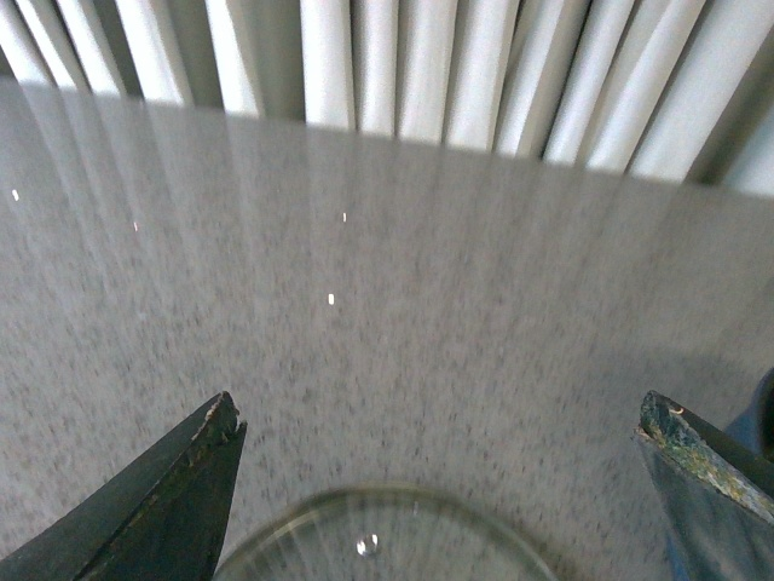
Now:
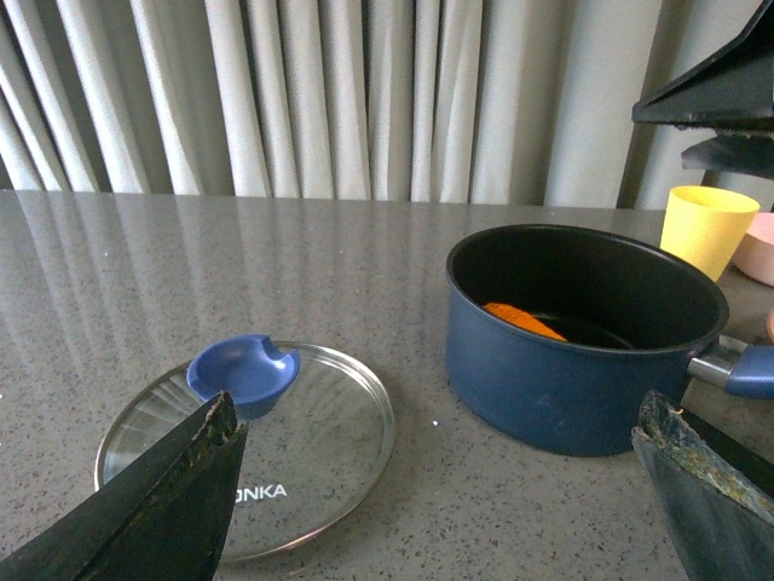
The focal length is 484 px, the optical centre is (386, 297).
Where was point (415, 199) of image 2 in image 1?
[553, 159]
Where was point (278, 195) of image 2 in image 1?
[365, 129]
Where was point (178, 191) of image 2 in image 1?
[230, 106]
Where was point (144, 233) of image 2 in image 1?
[185, 181]
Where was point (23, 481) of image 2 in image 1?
out of view
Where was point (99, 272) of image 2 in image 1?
[122, 259]
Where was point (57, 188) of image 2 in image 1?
[71, 85]
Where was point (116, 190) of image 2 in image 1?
[148, 97]
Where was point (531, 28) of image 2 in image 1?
out of view
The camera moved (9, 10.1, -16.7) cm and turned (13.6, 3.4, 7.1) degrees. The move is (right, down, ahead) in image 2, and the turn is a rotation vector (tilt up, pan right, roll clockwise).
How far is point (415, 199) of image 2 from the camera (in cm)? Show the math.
Match in image 1: (553, 159)
Lens distortion: small
Corrected for the turn = (553, 159) rotated by (-13.6, -3.4, -7.1) degrees = (505, 262)
Disparity in x = 505 - 415 = 90 px
Pixels from centre = 505 - 386 = 119 px
Depth = (focal length * move right - pixels from centre * move ahead) / disparity = (484 * 9 - 119 * (-16.7)) / 90 = (4356 - (-1987.3)) / 90 = 6343.3 / 90 = 70.5 cm
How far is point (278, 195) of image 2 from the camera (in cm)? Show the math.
Match in image 1: (365, 129)
Lens distortion: small
Corrected for the turn = (365, 129) rotated by (-13.6, -3.4, -7.1) degrees = (325, 255)
Disparity in y = 255 - 195 = 60 px
Pixels from centre = 255 - 297 = -42 px
Depth = (focal length * move down - pixels from centre * move ahead) / disparity = (484 * 10.1 - (-42) * (-16.7)) / 60 = (4888.4 - 701.4) / 60 = 4187 / 60 = 69.8 cm
